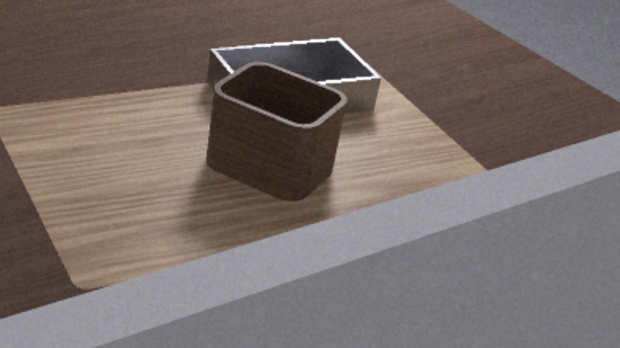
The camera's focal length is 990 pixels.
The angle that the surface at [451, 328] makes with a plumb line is 0°.
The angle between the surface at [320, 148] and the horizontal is 90°.
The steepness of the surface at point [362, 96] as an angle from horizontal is 90°.
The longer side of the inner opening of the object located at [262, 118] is 0.108 m.
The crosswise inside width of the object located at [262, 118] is 0.086 m.
